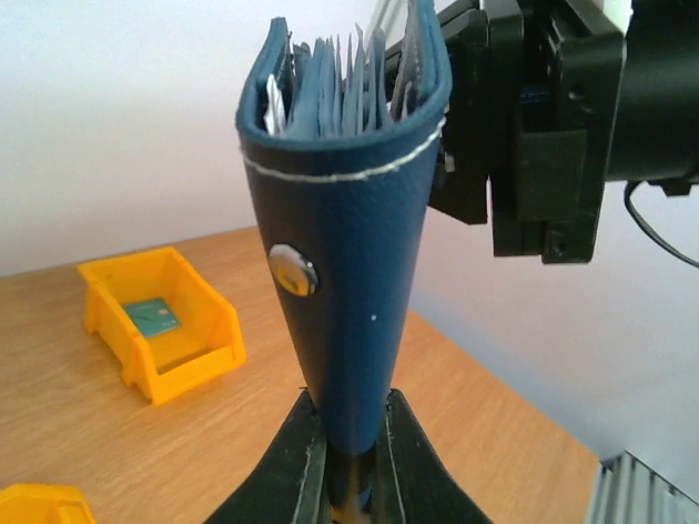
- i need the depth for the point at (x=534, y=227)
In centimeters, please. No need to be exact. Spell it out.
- thirteen centimetres
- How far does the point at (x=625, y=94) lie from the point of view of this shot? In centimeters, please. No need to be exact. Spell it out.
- twelve centimetres
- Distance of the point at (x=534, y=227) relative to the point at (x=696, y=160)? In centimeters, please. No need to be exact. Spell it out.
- five centimetres
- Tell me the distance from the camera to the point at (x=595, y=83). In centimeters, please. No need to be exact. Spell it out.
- ten centimetres
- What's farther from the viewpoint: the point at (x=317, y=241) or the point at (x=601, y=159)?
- the point at (x=601, y=159)
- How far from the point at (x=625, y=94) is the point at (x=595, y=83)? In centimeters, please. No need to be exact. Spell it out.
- three centimetres
